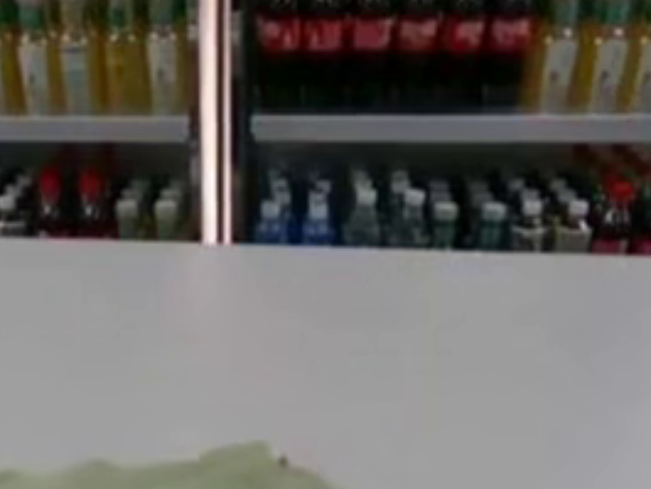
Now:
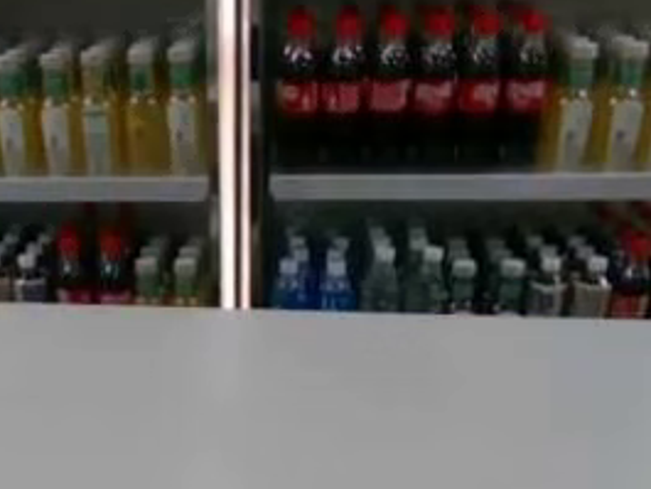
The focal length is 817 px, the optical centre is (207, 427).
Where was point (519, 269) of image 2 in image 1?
[500, 212]
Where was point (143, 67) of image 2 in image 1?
[123, 2]
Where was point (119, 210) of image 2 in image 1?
[98, 151]
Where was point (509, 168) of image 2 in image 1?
[492, 109]
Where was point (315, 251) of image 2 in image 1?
[297, 194]
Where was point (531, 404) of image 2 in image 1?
[499, 333]
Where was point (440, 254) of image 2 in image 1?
[422, 197]
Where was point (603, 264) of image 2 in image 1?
[583, 208]
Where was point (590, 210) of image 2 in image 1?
[573, 153]
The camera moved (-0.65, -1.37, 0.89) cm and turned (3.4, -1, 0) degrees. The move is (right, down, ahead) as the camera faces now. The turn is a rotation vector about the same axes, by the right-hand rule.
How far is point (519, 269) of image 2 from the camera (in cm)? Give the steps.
Match in image 1: (500, 212)
Lens distortion: small
Corrected for the turn = (500, 212) rotated by (-3.4, 1, 0) degrees = (512, 262)
Shift in x = 512 - 519 = -7 px, too small to triangulate
Depth by eye: about 136.5 cm
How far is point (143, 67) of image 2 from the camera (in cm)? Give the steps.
Match in image 1: (123, 2)
Lens distortion: small
Corrected for the turn = (123, 2) rotated by (-3.4, 1, 0) degrees = (140, 62)
Shift in y = 62 - 67 = -5 px, too small to triangulate
Depth by eye: about 132.0 cm
